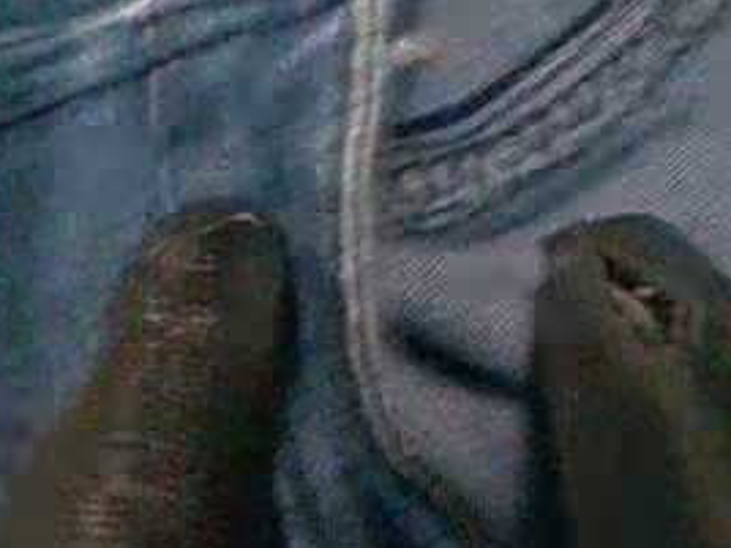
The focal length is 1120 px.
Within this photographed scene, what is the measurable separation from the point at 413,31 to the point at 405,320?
0.029 meters

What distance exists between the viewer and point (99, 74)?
0.367ft

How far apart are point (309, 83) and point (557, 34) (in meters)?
0.025

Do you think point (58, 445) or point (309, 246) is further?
point (309, 246)

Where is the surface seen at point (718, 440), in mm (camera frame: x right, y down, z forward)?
(21, 10, 67)

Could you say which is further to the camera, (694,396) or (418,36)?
(418,36)

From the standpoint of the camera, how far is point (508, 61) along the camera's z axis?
4.30 inches

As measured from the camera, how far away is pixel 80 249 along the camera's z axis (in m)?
0.109

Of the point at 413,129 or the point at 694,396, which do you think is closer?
the point at 694,396

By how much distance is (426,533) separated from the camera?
101 millimetres

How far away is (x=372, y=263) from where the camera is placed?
10.6 cm

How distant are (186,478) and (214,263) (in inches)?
0.87

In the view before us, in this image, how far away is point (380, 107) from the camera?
0.355ft

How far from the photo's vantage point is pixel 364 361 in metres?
0.104

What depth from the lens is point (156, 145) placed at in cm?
11.0

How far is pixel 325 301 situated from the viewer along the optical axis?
10.5cm

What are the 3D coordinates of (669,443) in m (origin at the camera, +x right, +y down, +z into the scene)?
(0.019, 0.010, 0.070)

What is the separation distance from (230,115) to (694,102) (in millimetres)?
46

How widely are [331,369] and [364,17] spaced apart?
35 millimetres

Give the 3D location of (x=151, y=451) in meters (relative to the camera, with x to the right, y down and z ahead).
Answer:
(-0.012, 0.010, 0.065)

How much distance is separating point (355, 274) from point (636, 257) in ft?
0.094
